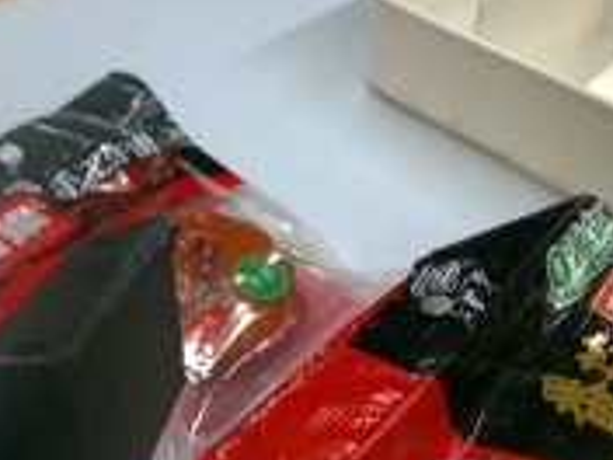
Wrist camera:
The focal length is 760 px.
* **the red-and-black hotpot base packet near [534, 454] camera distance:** 187 millimeters
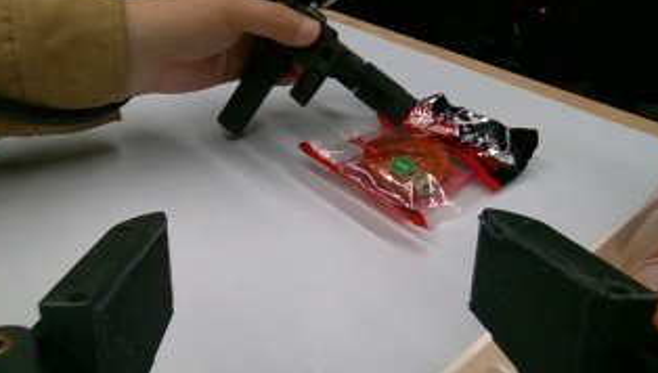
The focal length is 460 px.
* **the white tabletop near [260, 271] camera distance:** 259 millimeters
